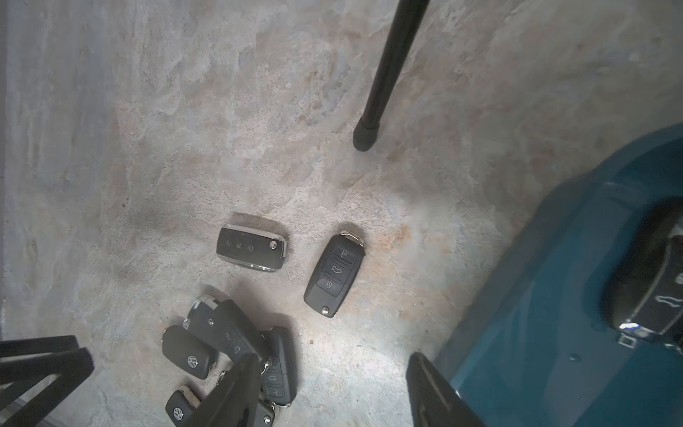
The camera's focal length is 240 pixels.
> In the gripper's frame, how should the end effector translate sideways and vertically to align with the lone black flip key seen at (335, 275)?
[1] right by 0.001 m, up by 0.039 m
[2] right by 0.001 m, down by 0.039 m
2
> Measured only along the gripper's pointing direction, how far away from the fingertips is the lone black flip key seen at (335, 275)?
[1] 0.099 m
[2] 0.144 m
1
